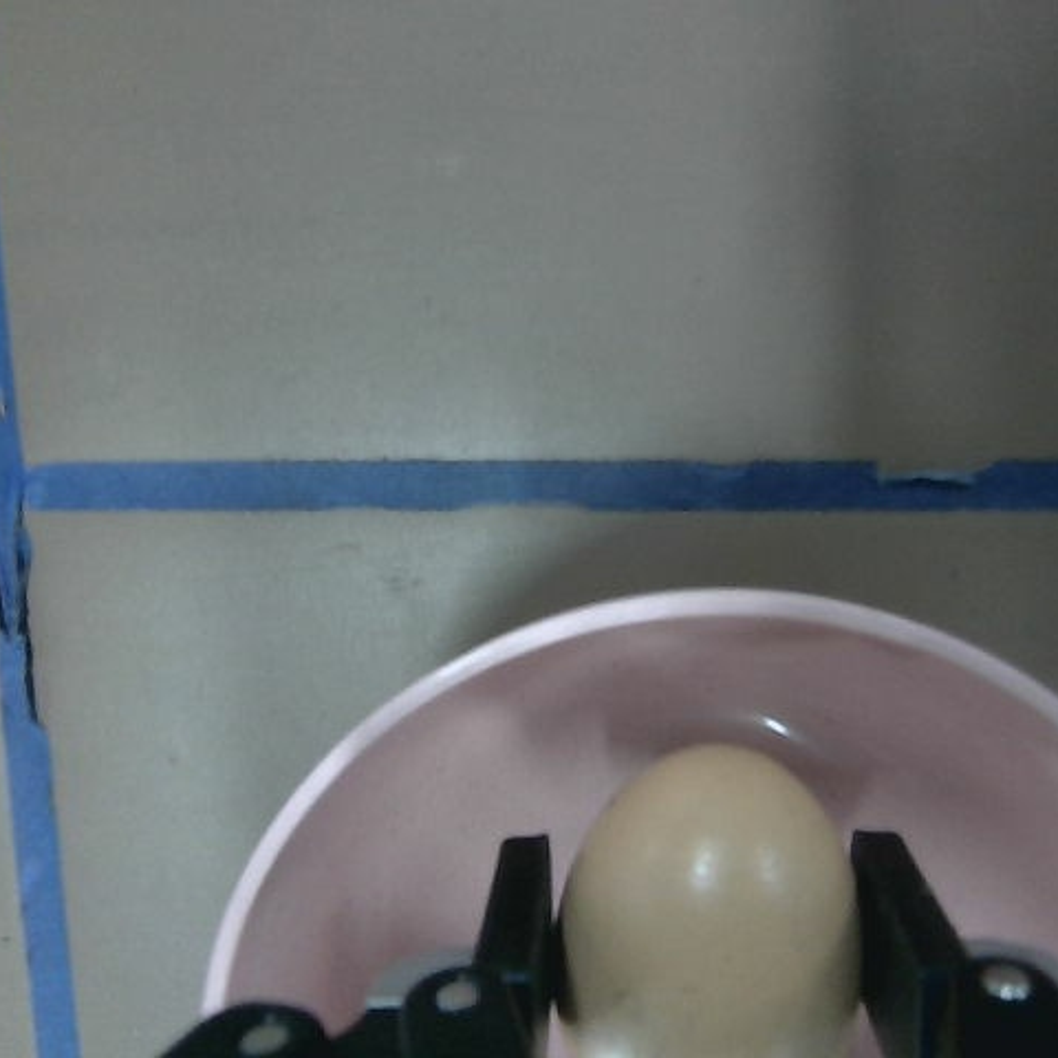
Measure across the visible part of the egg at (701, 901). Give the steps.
True size ≈ 4.0 cm
Endpoints: (563, 901), (854, 901)
Apparent size = 854 - 563 = 291 px
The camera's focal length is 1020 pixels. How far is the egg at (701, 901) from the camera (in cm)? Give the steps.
Depth = focal length * true size / apparent size = 1020 * 4.0 / 291 = 14.0 cm
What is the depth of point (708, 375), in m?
0.198
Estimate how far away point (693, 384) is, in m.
0.198
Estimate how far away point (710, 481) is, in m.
0.201
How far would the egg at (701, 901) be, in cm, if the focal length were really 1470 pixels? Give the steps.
Depth = focal length * true size / apparent size = 1470 * 4.0 / 291 = 20.2 cm
